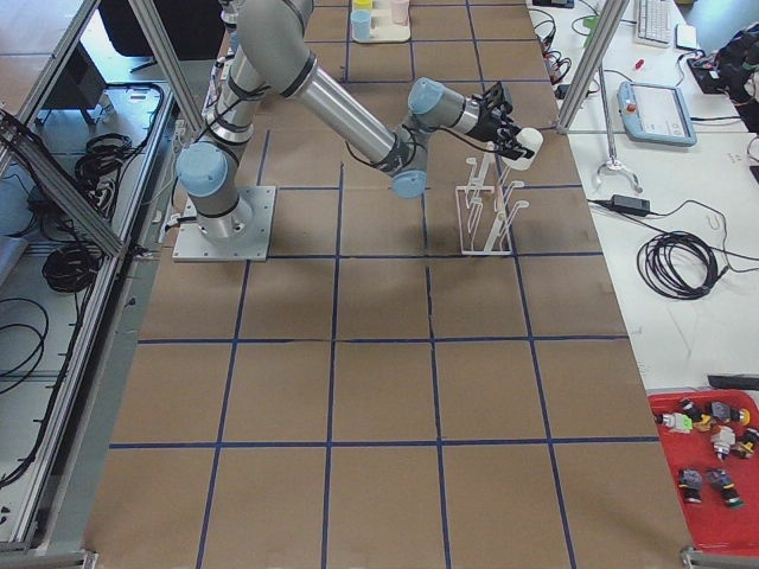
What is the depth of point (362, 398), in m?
0.994
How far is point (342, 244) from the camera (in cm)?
119.6
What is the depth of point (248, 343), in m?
1.059
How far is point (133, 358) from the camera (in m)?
1.037
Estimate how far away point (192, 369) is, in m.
1.030
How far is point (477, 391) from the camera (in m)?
0.999
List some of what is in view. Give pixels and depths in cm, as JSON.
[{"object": "green handled reach grabber", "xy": [612, 162], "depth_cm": 141.7}, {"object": "black power adapter", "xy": [637, 205], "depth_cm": 133.2}, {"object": "red parts tray", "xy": [710, 436], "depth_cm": 100.0}, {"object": "coiled black cable", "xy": [657, 273], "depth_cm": 122.7}, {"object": "white keyboard", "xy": [655, 25], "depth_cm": 176.3}, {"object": "teach pendant tablet", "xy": [649, 113], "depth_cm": 151.8}]
